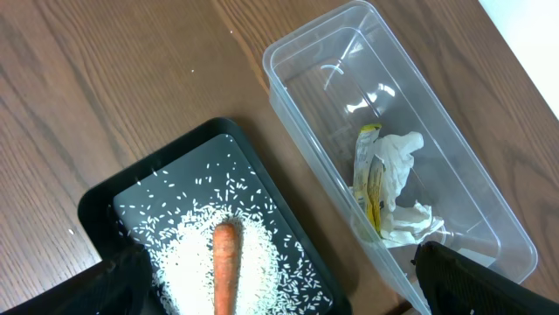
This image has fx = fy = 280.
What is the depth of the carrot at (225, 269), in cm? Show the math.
Actual size ≈ 2.6 cm
Edge pixels: (214, 269), (238, 269)
Apparent size = 238 − 214 = 24 px
Distance from the camera = focal length × actual size / apparent size = 280 × 2.6 / 24 = 30.3 cm
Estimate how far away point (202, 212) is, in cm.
33.4
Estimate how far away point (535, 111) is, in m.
0.411
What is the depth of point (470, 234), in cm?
33.7
